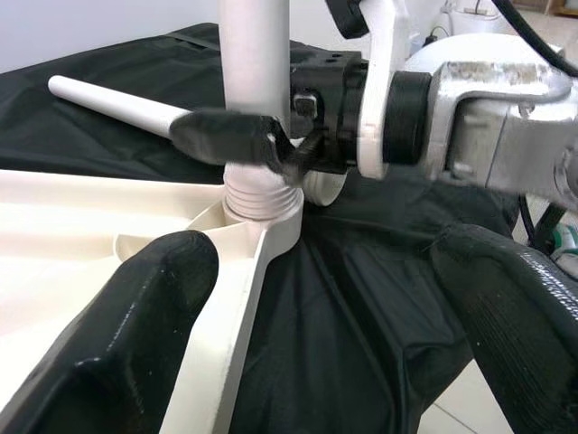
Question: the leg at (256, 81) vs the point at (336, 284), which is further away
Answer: The point at (336, 284).

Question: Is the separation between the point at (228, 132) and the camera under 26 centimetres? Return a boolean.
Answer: True

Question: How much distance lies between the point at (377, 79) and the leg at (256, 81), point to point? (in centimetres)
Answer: 5.4 centimetres.

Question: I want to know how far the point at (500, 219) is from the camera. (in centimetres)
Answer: 24.1 centimetres.

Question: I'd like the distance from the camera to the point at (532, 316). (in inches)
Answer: 2.5 inches.

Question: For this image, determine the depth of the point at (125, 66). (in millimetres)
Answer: 397 millimetres.

